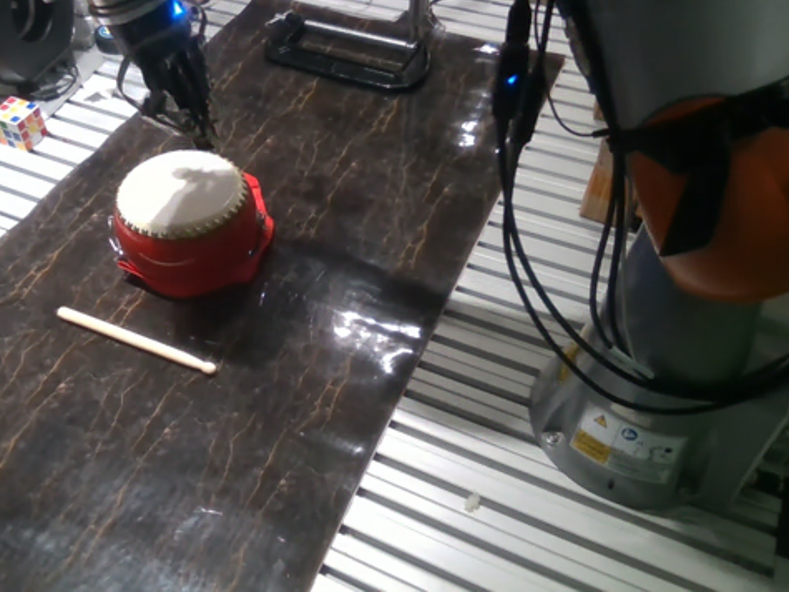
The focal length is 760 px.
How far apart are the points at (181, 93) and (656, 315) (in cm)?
49.9
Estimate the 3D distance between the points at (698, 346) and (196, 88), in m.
0.541
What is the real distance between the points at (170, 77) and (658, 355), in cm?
52.5
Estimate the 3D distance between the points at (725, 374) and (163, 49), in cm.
58.2
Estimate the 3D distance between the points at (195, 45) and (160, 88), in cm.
9.1
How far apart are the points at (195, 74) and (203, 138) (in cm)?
7.1
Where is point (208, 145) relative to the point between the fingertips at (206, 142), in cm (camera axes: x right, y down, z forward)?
0.3, 0.6, -1.3
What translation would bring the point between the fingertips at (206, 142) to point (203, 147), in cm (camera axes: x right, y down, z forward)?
-0.2, 0.9, -1.7
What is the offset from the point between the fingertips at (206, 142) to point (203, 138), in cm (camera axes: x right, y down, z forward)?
-0.1, 0.0, -1.9
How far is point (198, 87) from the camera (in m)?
0.802
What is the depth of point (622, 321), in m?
0.680
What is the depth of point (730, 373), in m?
0.650
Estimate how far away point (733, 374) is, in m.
0.651
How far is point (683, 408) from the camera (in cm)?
66.8
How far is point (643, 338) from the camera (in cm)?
66.6
